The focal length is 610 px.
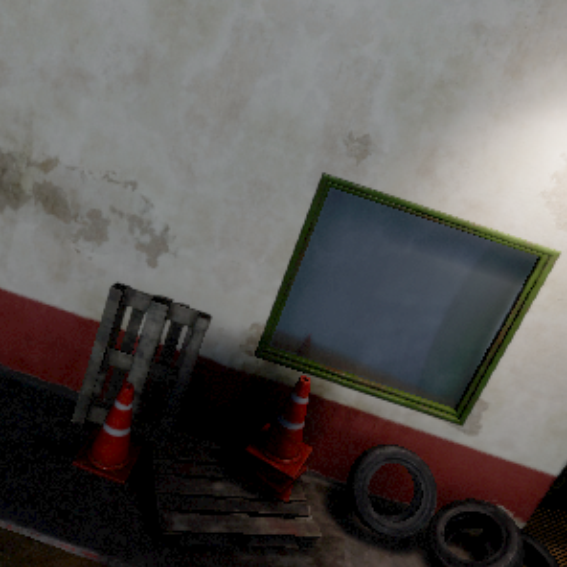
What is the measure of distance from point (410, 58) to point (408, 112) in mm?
344

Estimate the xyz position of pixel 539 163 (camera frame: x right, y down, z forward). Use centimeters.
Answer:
(168, -81, 420)

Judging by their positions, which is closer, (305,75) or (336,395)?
(305,75)

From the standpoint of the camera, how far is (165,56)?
13.1 feet

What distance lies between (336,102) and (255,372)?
2229 mm

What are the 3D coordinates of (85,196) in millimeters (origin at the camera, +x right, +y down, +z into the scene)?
(-1500, -662, 4457)

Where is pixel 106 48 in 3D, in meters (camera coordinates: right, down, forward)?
(-1.22, -1.61, 3.99)

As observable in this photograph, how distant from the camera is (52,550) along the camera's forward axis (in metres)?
4.00

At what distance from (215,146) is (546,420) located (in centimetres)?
332

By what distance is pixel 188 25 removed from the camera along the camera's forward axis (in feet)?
12.8

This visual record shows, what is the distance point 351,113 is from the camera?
4.11m

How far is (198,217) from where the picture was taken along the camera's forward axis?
14.7ft

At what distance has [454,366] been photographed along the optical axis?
16.3ft

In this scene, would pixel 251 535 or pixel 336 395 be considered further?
pixel 336 395

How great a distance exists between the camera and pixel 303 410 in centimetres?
469

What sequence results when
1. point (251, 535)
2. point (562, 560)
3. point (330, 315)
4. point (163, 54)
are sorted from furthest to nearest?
point (562, 560) > point (330, 315) > point (251, 535) > point (163, 54)

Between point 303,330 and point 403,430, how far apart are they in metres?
1.18

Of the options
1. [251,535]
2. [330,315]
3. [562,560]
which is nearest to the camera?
[251,535]

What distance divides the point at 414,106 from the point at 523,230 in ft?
3.86

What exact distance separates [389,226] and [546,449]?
7.40 feet

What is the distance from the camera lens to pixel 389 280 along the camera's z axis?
468 cm

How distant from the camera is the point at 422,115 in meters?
4.09
